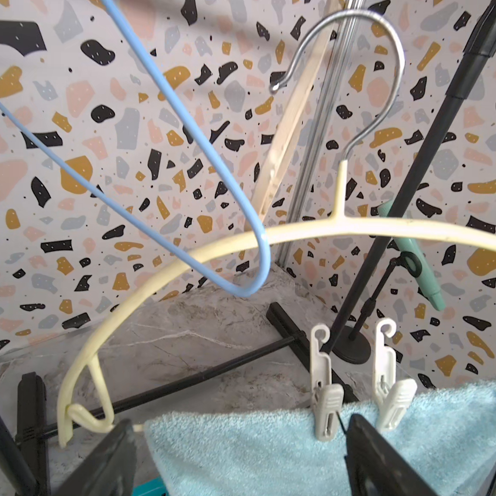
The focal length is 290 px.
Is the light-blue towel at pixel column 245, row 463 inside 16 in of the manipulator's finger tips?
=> Yes
